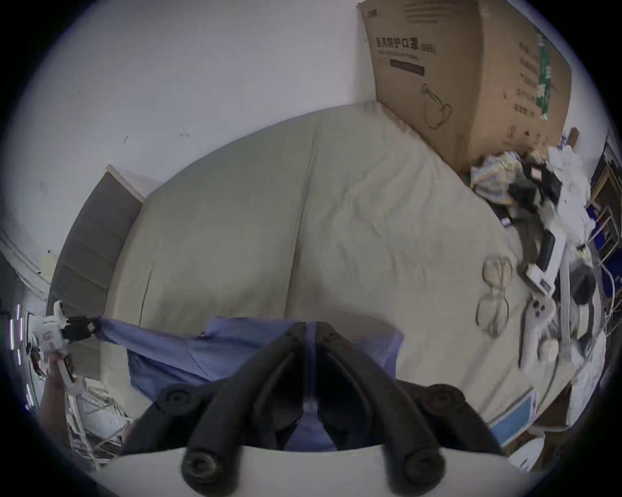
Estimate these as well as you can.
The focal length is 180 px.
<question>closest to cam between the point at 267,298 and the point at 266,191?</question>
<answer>the point at 267,298</answer>
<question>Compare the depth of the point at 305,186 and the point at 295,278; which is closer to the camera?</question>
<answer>the point at 295,278</answer>
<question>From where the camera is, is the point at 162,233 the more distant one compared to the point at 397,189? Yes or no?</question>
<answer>yes</answer>
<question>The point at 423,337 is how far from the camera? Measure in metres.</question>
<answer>0.210 meters</answer>
